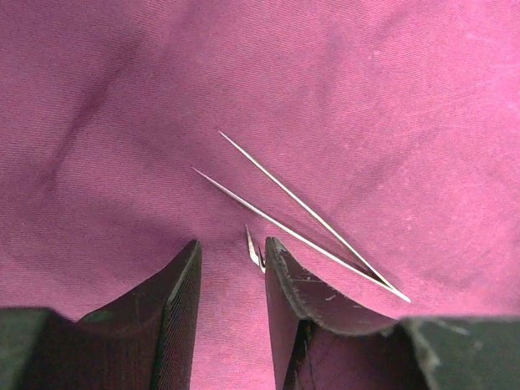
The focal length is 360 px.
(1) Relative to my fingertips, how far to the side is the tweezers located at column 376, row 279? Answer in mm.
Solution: 73 mm right
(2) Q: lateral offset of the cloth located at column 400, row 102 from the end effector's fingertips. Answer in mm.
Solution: 77 mm right
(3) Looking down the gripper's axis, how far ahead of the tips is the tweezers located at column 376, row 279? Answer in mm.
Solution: 7 mm
